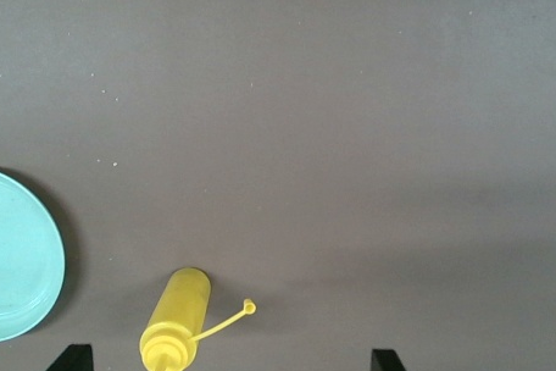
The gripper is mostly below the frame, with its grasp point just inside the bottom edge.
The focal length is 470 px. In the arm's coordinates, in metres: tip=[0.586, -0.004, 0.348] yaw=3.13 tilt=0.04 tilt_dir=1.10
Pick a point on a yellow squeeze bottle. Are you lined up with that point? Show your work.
Yellow squeeze bottle: at (173, 332)
Spot straight below the gripper: (259, 192)
Gap right in the image: about -0.068 m
Gap up in the image: about -0.092 m
Image right, in the arm's axes = (cos(yaw), sin(yaw)) = (cos(3.13), sin(3.13)) = (-1.000, 0.012)
Image up, in the arm's axes = (-sin(yaw), cos(yaw)) = (-0.012, -1.000)
Move = gap right * image right + gap up * image up = -0.068 * (-1.000, 0.012) + (-0.092) * (-0.012, -1.000) = (0.069, 0.091) m
Goal = tip + move = (0.586, -0.004) + (0.069, 0.091) = (0.655, 0.087) m
Distance to move = sqrt(0.069^2 + 0.091^2) = 0.114 m
Lined up (within 0.02 m)? 0.114 >= 0.02, so no
